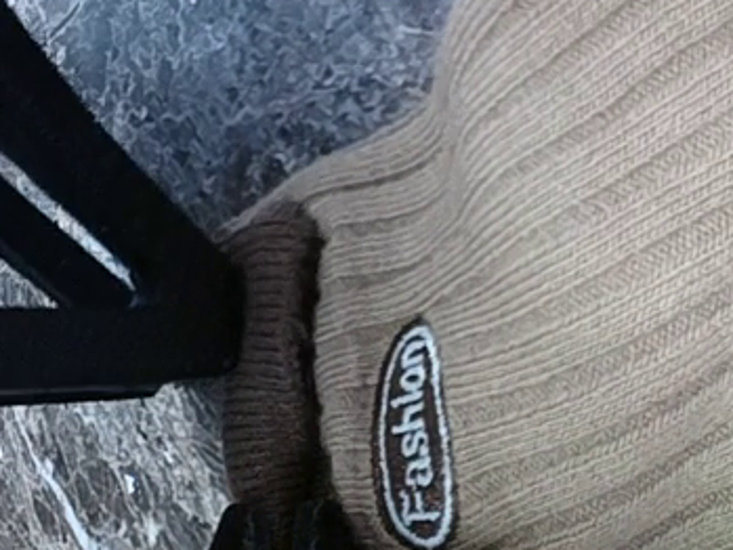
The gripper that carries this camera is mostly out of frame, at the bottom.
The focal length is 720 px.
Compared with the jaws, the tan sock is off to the right.
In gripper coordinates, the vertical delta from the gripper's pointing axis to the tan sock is 0.060 m up.
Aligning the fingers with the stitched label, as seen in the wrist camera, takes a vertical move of 0.025 m up.
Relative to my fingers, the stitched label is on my right.
